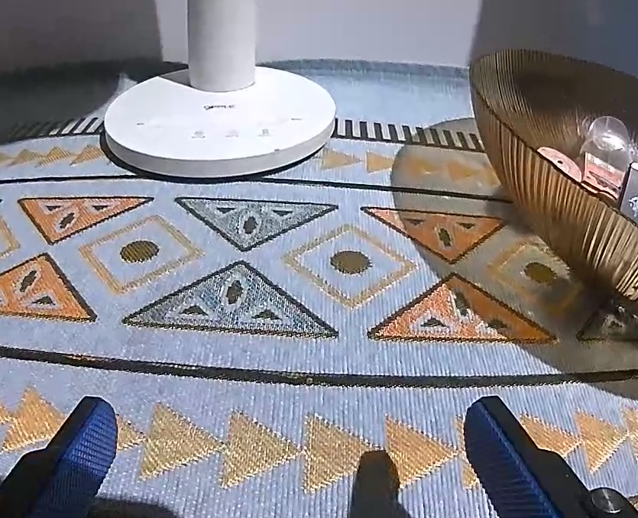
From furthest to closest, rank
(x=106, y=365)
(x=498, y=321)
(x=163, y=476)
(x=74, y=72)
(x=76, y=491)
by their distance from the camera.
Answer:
(x=74, y=72), (x=498, y=321), (x=106, y=365), (x=163, y=476), (x=76, y=491)

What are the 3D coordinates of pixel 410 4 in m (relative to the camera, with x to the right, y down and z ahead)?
(0.078, -0.209, 0.344)

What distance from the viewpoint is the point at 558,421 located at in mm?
158

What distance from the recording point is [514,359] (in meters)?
0.180

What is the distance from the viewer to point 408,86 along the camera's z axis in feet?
1.256

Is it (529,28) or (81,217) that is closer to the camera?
(81,217)

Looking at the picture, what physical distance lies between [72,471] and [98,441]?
0.62 inches

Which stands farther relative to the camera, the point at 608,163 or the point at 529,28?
the point at 529,28

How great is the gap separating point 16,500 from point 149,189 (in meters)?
0.205

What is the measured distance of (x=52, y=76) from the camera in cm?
36.4

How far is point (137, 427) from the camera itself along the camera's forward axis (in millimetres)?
144

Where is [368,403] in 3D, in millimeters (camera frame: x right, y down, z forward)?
(18, 51, 161)

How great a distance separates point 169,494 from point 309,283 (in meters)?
0.106

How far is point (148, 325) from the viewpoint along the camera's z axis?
0.177m

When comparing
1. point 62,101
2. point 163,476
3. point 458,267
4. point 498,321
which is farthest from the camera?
point 62,101

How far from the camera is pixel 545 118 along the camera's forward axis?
30.4cm

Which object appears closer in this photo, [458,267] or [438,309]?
[438,309]

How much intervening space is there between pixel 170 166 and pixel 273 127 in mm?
67

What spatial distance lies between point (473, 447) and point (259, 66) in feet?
1.157

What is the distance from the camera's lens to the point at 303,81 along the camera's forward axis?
33.5 centimetres

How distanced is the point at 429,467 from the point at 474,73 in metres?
0.198

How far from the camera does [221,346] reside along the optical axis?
0.570 ft

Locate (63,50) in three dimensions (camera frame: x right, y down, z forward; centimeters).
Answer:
(-23.0, -19.4, 35.5)
